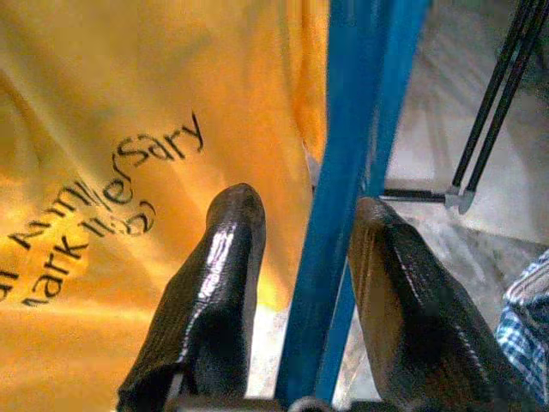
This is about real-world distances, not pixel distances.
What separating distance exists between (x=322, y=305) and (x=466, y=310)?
0.04m

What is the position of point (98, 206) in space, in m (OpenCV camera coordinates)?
(-0.099, 0.000, 0.192)

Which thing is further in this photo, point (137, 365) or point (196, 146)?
point (196, 146)

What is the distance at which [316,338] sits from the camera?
9.3cm

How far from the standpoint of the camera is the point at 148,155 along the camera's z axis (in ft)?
0.64

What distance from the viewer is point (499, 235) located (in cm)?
80.1

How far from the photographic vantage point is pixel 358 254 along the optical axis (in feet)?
0.29

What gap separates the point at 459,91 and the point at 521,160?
242 mm

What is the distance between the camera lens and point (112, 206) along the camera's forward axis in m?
0.20

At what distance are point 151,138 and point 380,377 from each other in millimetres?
163

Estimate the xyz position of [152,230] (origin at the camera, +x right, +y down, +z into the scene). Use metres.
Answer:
(-0.083, 0.017, 0.232)

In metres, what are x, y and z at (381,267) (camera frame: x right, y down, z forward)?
(0.022, 0.013, 0.072)

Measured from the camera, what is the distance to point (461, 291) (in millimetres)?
66

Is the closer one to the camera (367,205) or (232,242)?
(232,242)

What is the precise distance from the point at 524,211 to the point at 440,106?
33.6 cm

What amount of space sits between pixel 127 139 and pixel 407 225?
151 mm

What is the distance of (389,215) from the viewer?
0.08 meters

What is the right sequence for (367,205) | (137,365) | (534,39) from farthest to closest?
1. (534,39)
2. (367,205)
3. (137,365)

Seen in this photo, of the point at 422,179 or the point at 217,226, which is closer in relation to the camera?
the point at 217,226

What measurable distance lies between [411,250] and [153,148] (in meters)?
0.16

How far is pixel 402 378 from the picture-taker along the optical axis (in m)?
0.06

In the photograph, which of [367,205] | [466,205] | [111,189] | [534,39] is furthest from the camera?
[466,205]

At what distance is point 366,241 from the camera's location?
82 mm
